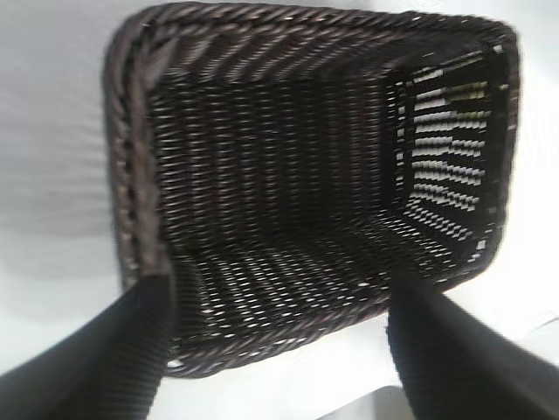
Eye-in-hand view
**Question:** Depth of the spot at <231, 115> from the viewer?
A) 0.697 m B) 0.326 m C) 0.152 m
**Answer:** B)

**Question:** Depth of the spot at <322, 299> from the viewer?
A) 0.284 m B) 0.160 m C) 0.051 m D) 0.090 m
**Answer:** A)

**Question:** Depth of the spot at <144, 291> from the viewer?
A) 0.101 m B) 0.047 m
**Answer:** A)

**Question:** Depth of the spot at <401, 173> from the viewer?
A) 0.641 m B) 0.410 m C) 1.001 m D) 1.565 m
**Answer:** B)

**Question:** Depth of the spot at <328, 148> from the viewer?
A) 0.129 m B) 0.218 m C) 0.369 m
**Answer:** C)

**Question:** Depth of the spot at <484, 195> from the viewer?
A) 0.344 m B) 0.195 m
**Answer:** A)

